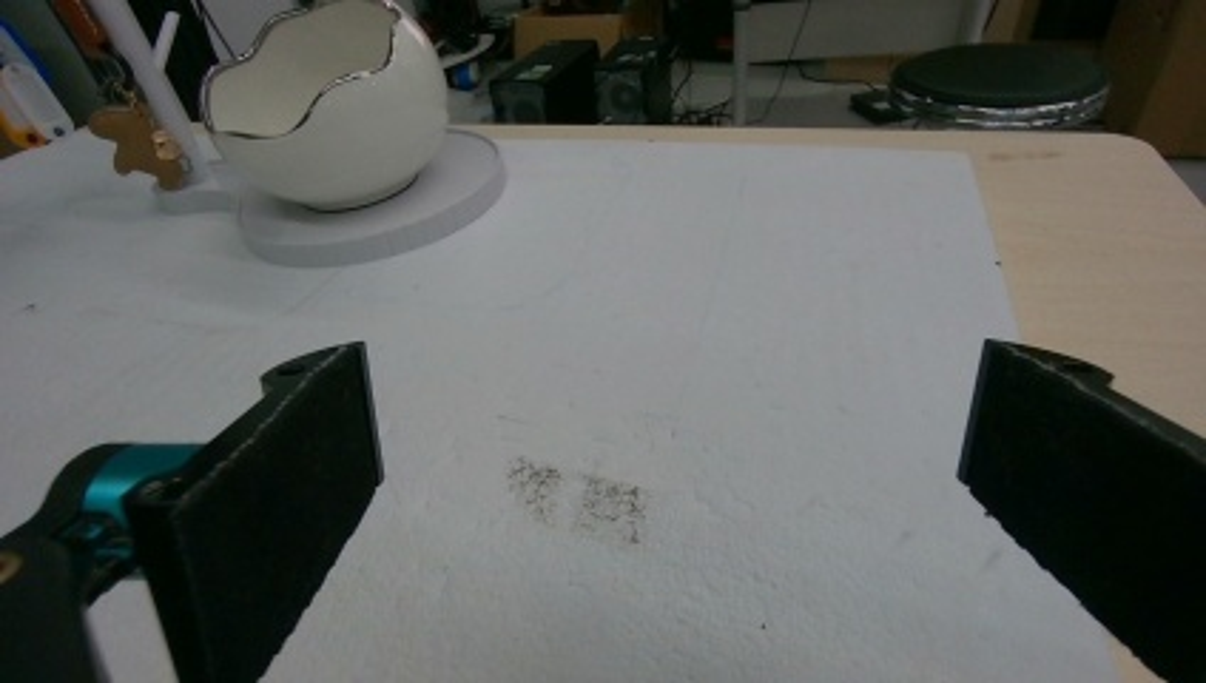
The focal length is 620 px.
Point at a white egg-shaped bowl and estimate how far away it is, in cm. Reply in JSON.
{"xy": [325, 106], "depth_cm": 30.3}
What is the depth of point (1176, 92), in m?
1.514
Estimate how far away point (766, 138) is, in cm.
45.2
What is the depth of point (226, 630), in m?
0.061
